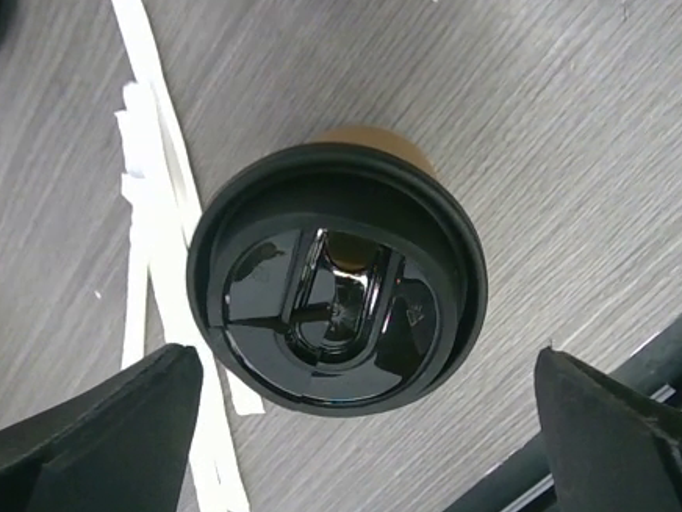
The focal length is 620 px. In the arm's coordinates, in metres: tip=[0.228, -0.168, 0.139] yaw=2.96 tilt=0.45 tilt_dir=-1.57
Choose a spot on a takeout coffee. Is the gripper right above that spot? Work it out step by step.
Takeout coffee: at (333, 298)
Spot straight below the gripper: (375, 317)
Offset right in the image ≈ -0.012 m
Offset up in the image ≈ 0.005 m
Image right, in the arm's axes = (cos(yaw), sin(yaw)) = (cos(2.96), sin(2.96)) = (-0.984, 0.181)
Image up, in the arm's axes = (-sin(yaw), cos(yaw)) = (-0.181, -0.984)
Move = offset right · image right + offset up · image up = -0.012 · (-0.984, 0.181) + 0.005 · (-0.181, -0.984) = (0.011, -0.007) m
Goal = tip + move = (0.228, -0.168) + (0.011, -0.007) = (0.239, -0.175) m
Length of the move = √(0.011² + (-0.007)²) = 0.013 m
Lined up (within 0.02 m)? 0.013 < 0.02, so yes
